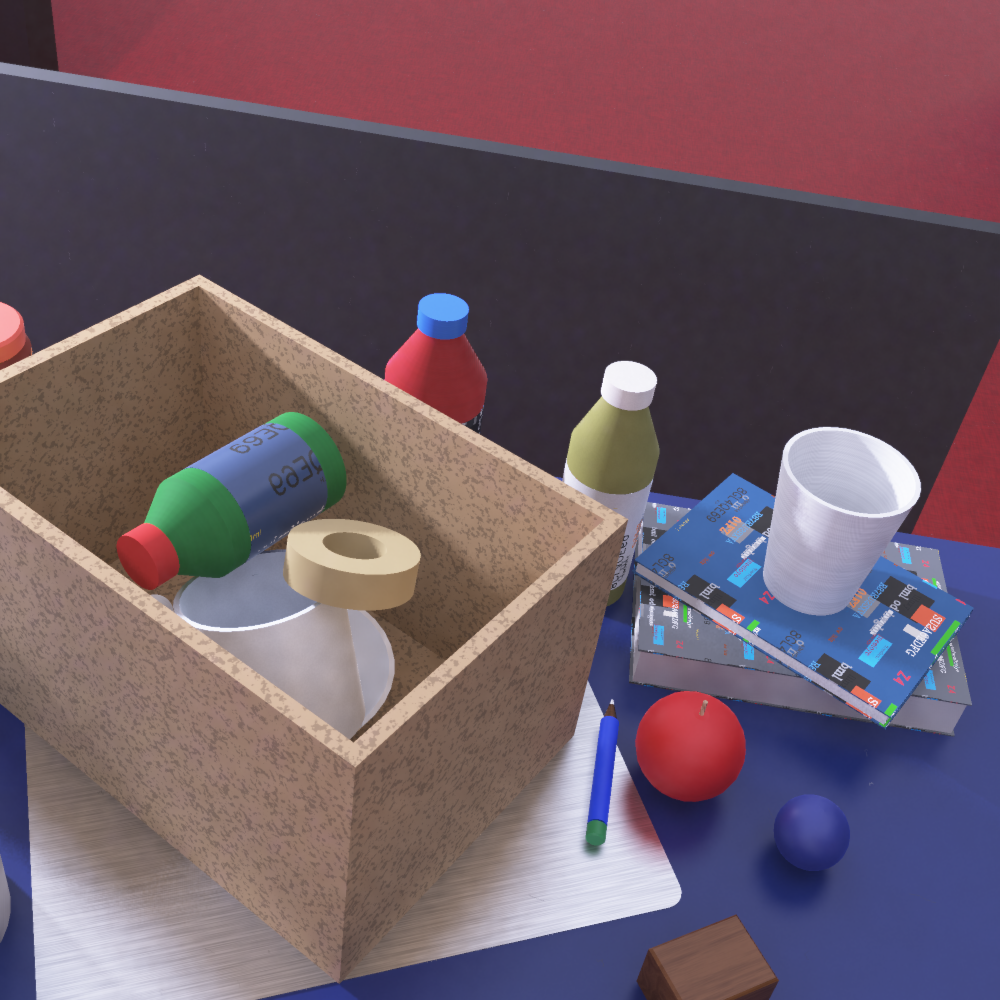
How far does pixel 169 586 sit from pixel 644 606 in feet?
0.96

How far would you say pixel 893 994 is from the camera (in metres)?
0.64

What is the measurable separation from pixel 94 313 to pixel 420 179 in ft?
1.14

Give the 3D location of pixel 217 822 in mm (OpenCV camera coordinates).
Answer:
(-134, 153, 606)

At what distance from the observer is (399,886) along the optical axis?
614mm

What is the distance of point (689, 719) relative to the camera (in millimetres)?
688

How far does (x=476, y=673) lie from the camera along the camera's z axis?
559mm

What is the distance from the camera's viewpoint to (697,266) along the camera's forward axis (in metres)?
1.09

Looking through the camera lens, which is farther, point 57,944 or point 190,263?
point 190,263

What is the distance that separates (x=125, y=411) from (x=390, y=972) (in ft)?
1.13

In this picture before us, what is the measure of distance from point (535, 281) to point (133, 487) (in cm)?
46.5

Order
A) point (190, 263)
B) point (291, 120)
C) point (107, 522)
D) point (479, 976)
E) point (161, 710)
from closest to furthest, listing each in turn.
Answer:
1. point (161, 710)
2. point (479, 976)
3. point (107, 522)
4. point (291, 120)
5. point (190, 263)

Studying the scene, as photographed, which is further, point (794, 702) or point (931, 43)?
point (931, 43)

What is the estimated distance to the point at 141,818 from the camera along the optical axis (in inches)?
26.11

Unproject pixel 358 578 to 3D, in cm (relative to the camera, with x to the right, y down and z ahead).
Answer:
(-6.7, 3.7, 60.2)

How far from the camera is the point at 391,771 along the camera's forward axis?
20.98 inches

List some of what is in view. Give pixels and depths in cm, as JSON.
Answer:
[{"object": "cup", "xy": [824, 535], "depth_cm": 72.9}, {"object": "ball", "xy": [811, 832], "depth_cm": 66.7}]

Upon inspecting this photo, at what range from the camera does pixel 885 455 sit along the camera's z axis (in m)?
0.77
